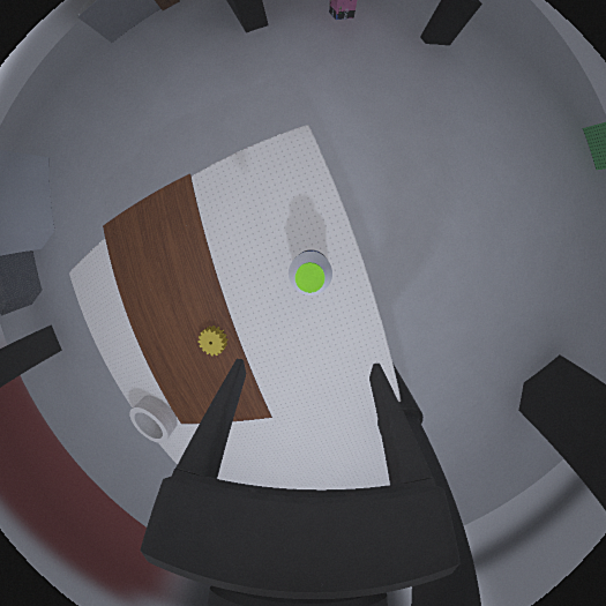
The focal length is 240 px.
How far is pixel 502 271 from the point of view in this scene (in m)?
1.018

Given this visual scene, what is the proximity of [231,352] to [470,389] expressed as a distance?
1551 mm

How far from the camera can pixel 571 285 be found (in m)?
0.987

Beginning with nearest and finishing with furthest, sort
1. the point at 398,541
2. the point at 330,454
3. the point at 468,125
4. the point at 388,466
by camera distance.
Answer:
1. the point at 398,541
2. the point at 388,466
3. the point at 330,454
4. the point at 468,125

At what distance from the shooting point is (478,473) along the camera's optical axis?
1494mm

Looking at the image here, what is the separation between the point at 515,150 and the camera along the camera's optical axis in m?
0.813

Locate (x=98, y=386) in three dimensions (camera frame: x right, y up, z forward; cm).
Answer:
(-170.1, -70.4, 138.2)

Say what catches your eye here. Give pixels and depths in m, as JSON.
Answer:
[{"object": "gear", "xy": [212, 341], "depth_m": 0.354}, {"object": "bottle", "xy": [311, 272], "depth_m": 0.234}]

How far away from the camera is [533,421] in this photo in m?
1.050

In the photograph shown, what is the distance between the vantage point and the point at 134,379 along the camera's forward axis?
0.417 meters

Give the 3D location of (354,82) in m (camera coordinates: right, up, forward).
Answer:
(0.261, 1.110, 0.812)

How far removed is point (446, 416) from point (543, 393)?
82.4 centimetres

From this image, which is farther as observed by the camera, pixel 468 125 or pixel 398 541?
pixel 468 125

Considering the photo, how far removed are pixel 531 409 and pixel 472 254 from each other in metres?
1.387

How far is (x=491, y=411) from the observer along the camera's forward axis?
1.269 m

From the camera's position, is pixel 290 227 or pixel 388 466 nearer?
pixel 388 466

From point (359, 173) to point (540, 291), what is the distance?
1.439 metres

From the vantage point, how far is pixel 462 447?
136.6 centimetres
